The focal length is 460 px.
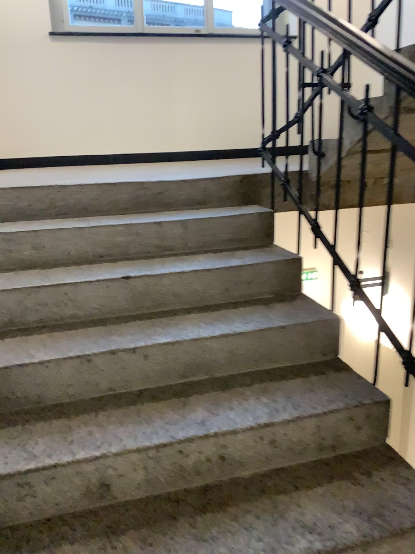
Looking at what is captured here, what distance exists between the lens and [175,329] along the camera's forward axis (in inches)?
61.9

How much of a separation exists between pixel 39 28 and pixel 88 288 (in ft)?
10.4

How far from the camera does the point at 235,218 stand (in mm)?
2082

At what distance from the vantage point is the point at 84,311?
1687 mm

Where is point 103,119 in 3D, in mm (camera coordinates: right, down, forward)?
(-932, -1374, 4176)

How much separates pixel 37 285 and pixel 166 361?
0.56 meters

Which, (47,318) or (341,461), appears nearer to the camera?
(341,461)

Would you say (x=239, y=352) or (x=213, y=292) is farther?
(x=213, y=292)

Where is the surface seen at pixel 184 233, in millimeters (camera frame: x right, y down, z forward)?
(-100, -163, 2018)

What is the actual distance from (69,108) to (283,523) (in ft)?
12.7

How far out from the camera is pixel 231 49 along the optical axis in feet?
14.1

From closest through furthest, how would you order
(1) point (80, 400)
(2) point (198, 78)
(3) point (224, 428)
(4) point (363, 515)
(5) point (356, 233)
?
1. (4) point (363, 515)
2. (3) point (224, 428)
3. (1) point (80, 400)
4. (5) point (356, 233)
5. (2) point (198, 78)

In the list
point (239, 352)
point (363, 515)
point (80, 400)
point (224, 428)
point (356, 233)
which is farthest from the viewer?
point (356, 233)

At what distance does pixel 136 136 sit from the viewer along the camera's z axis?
4.28m

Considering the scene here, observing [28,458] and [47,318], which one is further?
[47,318]

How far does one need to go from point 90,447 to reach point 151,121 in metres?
3.59

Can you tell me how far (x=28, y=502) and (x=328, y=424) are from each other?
0.84 meters

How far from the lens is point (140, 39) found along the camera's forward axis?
13.3 feet

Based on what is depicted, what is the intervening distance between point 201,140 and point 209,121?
0.66 ft

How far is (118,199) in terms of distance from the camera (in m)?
2.19

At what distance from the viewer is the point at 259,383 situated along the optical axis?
4.93 ft

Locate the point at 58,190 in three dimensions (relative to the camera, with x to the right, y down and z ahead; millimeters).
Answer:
(-699, -379, 2174)

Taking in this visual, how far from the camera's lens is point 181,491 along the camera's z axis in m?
1.24
